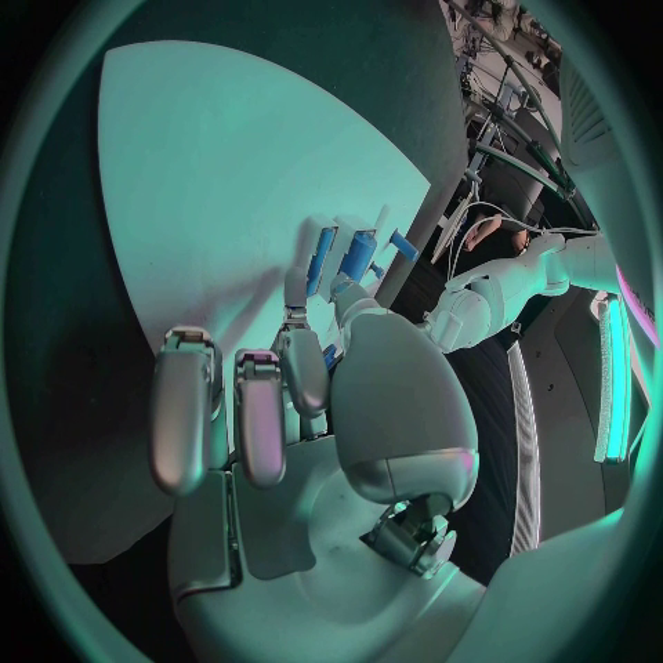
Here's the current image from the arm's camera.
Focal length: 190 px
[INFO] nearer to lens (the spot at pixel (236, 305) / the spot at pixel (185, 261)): spot at pixel (185, 261)
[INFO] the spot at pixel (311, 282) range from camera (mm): 152
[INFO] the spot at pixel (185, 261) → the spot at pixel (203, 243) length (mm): 11
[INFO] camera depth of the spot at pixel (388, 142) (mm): 127
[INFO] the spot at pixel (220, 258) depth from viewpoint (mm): 87
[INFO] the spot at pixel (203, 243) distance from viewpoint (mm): 75
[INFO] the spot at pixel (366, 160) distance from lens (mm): 124
